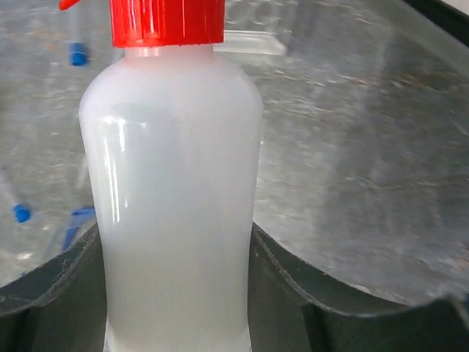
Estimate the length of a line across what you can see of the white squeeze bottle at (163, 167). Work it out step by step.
True size: about 5.1 cm
Opposite edges: (89, 178), (258, 153)
Apparent size = sqrt((258 - 89)^2 + (178 - 153)^2) = 171 px
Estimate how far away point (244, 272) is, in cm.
9.1
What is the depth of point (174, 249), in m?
0.105
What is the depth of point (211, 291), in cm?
11.2
